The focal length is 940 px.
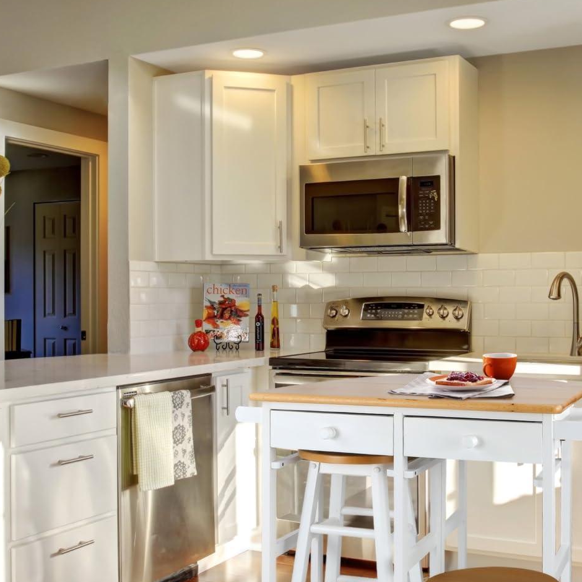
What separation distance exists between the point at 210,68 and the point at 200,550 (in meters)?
2.21

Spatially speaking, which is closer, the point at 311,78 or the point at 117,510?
the point at 117,510

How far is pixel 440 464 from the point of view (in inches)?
101

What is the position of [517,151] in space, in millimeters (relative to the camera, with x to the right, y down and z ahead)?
(1024, -630, 4341)

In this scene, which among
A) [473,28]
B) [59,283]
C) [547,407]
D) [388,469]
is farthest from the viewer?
[59,283]

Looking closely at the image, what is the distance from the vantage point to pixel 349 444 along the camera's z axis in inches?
91.8

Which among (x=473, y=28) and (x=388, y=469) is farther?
(x=473, y=28)

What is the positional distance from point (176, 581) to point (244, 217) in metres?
1.66

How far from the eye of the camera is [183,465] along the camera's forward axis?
3.50 metres

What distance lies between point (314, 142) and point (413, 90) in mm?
507

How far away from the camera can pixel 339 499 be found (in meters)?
2.75

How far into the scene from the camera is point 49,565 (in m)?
2.90

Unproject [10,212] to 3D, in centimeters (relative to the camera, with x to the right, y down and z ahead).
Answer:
(-229, -65, 766)

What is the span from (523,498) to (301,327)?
1.54m

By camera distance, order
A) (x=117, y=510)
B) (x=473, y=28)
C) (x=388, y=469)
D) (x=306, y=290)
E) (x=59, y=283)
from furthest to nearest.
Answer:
(x=59, y=283)
(x=306, y=290)
(x=473, y=28)
(x=117, y=510)
(x=388, y=469)

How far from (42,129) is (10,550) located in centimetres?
289

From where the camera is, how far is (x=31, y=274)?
7.49m

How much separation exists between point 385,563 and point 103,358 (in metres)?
2.02

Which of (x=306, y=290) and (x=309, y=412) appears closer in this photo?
(x=309, y=412)

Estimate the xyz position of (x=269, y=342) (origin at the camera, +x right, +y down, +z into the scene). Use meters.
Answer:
(-0.11, 0.26, 4.71)

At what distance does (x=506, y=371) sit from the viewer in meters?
2.53

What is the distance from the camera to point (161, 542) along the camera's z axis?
3.45 metres

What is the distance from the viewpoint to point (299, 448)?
240 centimetres
